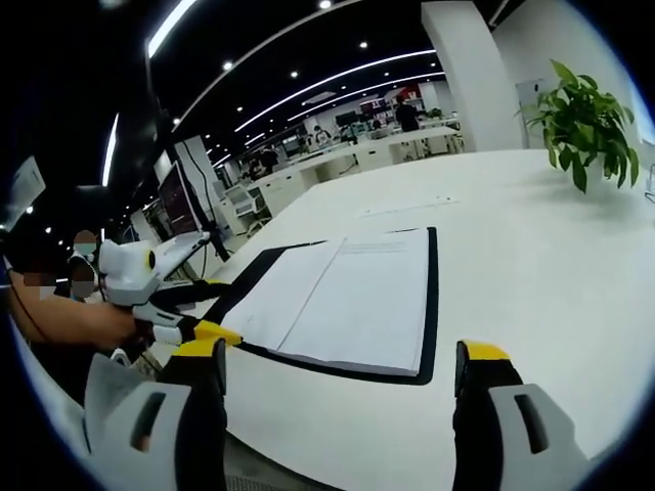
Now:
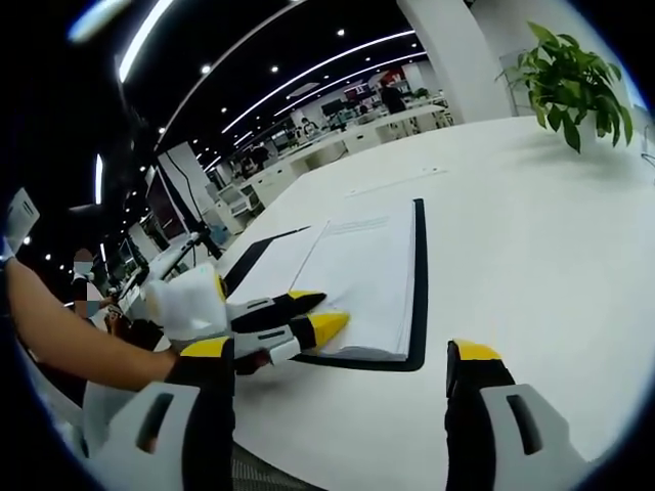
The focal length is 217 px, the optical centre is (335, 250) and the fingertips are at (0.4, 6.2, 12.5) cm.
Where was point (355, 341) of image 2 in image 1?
[367, 357]
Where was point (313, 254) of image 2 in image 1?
[330, 270]
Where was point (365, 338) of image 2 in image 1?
[377, 354]
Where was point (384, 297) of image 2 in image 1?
[398, 318]
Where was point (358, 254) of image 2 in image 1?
[374, 275]
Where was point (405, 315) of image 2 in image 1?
[417, 336]
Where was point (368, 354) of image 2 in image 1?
[380, 368]
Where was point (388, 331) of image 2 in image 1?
[400, 350]
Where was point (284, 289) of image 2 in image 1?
[299, 302]
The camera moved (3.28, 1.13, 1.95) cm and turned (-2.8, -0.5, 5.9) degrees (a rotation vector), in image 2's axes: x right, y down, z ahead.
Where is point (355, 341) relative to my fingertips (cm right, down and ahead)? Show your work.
Same point in image 1: (367, 357)
Lens distortion: too large to triangulate
Estimated depth: about 20.1 cm
Right of the camera: about 2.0 cm
Down from the camera: about 9.1 cm
From the fingertips = (right, down, depth) - fingertips = (2.0, 9.1, 20.1) - (0.4, 6.2, 12.5) = (1.6, 2.9, 7.6) cm
Between the fingers? no
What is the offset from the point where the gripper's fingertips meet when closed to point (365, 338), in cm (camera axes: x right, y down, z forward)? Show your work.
Same point in image 1: (377, 354)
Lens distortion: too large to triangulate
Estimated depth: about 19.9 cm
Right of the camera: about 2.9 cm
Down from the camera: about 8.6 cm
From the fingertips = (right, down, depth) - fingertips = (2.9, 8.6, 19.9) - (0.4, 6.2, 12.5) = (2.5, 2.4, 7.4) cm
Between the fingers? no
